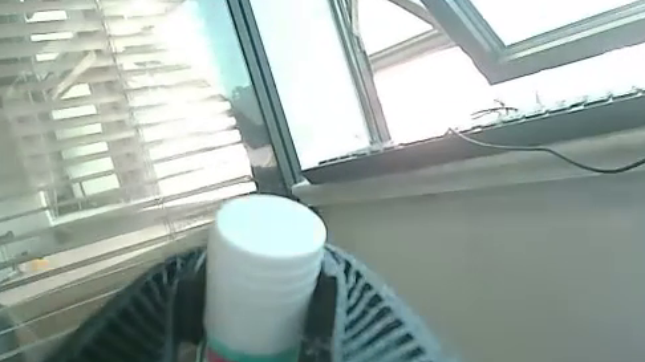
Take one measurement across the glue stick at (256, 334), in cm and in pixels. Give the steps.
True size ≈ 1.9 cm
Edges: (205, 325), (299, 342)
Apparent size = √((299 - 205)² + (342 - 325)²) = 96 px
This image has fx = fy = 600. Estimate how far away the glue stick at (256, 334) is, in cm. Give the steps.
Distance from the camera = focal length × true size / apparent size = 600 × 1.9 / 96 = 11.9 cm
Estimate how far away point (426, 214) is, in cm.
67.6
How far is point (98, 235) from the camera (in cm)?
70.9
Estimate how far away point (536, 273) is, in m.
0.57
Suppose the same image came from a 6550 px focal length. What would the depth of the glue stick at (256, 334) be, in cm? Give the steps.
Distance from the camera = focal length × true size / apparent size = 6550 × 1.9 / 96 = 129.6 cm
